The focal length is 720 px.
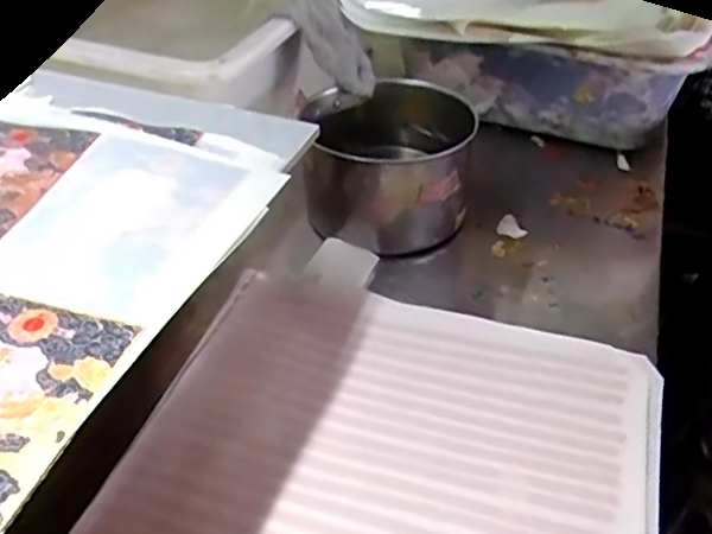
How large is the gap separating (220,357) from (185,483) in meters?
0.094

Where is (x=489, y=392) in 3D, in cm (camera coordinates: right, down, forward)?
(8.4, 7.9, 45.0)

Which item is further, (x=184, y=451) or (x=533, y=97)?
(x=533, y=97)

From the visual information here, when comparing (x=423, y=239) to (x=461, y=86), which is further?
(x=461, y=86)

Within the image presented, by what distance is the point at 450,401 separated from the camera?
0.444m

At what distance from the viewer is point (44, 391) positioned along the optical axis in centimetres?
29.1

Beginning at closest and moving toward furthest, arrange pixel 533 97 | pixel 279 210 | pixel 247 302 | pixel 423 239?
pixel 247 302, pixel 423 239, pixel 279 210, pixel 533 97

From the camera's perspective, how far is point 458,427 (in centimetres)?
42.7

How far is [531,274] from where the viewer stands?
0.549 meters

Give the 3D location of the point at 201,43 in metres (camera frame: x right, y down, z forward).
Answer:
(-0.194, -0.280, 0.898)

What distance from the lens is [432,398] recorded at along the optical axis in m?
0.447

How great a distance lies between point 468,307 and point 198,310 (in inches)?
7.71

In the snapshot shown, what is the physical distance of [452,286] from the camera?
0.547 metres

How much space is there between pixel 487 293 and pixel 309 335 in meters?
0.144

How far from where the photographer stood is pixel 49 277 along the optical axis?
348 millimetres

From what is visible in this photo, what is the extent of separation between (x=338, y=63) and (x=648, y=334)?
1.111 ft

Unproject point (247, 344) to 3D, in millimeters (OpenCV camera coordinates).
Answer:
(-72, 51, 473)

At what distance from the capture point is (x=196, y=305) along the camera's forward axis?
0.529 metres

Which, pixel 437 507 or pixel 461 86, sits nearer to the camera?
pixel 437 507

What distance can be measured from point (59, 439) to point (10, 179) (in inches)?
7.83

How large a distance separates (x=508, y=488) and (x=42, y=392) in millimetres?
244

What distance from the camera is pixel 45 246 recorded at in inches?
14.42

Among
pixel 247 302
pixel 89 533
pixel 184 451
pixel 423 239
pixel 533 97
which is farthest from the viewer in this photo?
pixel 533 97
